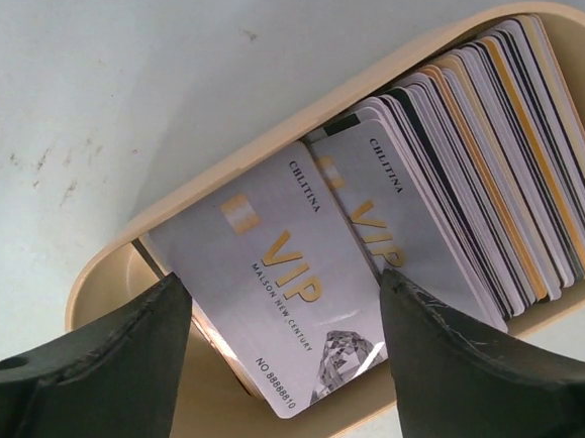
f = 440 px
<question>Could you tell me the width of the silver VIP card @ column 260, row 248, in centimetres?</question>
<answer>That'd be about 5.6cm.</answer>
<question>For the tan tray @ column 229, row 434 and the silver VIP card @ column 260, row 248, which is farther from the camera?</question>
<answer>The tan tray is farther.</answer>
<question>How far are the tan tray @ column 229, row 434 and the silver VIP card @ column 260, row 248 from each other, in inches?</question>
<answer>Estimated: 3.0in.</answer>
